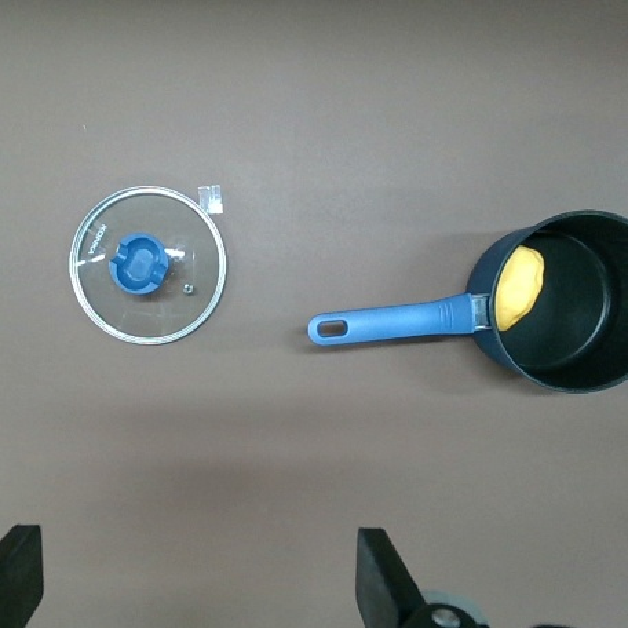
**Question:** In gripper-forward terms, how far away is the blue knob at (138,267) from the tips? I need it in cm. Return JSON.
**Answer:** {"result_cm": 38.3}

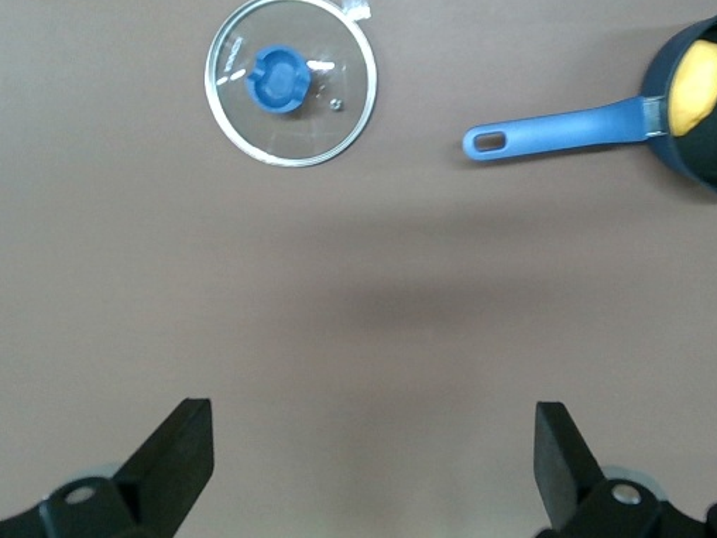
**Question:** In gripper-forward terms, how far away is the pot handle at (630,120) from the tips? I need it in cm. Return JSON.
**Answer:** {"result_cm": 31.0}

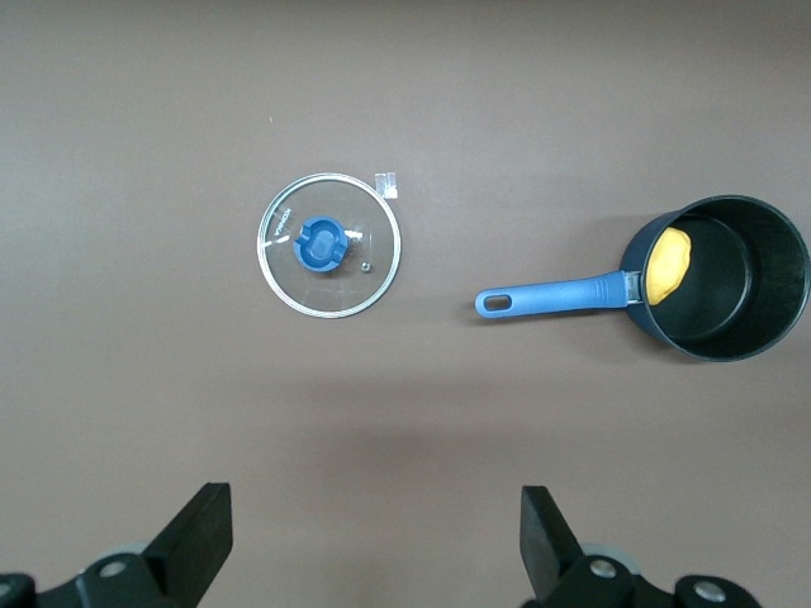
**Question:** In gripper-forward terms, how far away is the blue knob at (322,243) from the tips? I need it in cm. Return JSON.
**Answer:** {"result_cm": 38.7}

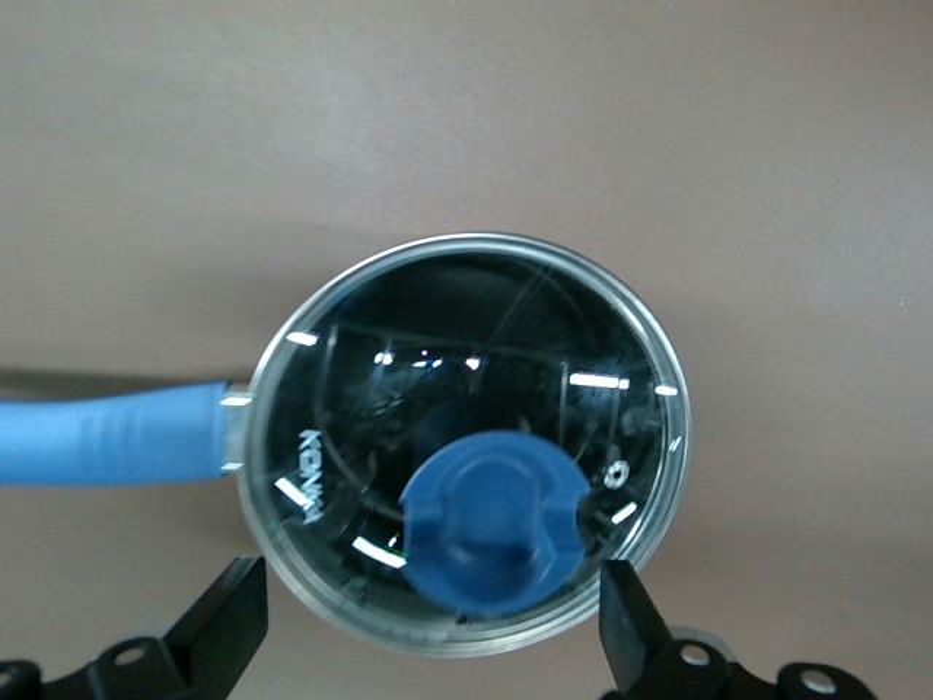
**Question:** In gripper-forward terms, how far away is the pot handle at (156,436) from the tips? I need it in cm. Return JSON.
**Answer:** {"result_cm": 4.2}

